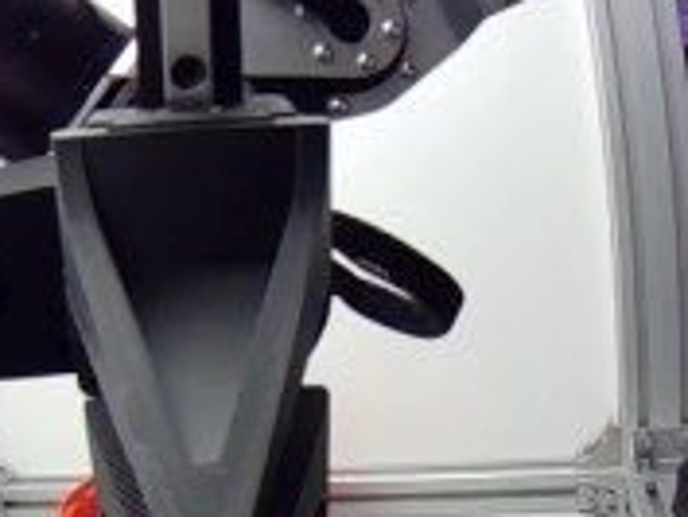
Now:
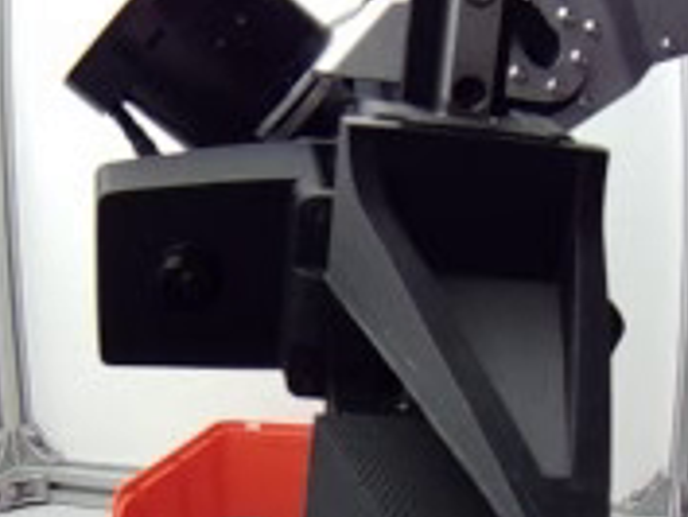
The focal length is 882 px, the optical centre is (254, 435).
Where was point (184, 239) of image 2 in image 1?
moved
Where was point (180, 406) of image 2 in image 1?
hidden
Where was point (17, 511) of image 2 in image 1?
out of view
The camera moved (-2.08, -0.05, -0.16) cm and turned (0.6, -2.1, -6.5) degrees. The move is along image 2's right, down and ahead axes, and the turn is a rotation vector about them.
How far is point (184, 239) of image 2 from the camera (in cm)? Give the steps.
Match in image 1: it moved, so can't triangulate
Depth by eye ≈ 18.9 cm
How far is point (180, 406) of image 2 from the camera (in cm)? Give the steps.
Match in image 1: hidden, so can't triangulate
Depth by eye ≈ 91.4 cm
